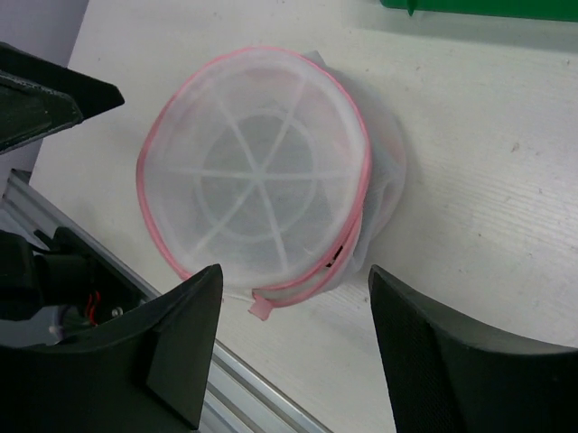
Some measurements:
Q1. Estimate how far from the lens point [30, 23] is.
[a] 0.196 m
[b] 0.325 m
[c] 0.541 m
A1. [c] 0.541 m

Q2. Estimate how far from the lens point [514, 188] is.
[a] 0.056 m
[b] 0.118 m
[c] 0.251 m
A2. [c] 0.251 m

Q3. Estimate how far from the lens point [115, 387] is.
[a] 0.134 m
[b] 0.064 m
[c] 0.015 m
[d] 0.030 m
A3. [b] 0.064 m

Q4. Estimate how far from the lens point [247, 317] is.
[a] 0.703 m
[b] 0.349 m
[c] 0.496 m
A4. [b] 0.349 m

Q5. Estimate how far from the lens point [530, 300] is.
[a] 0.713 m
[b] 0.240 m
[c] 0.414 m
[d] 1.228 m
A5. [b] 0.240 m

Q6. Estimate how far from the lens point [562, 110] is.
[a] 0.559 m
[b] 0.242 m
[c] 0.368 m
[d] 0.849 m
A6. [b] 0.242 m

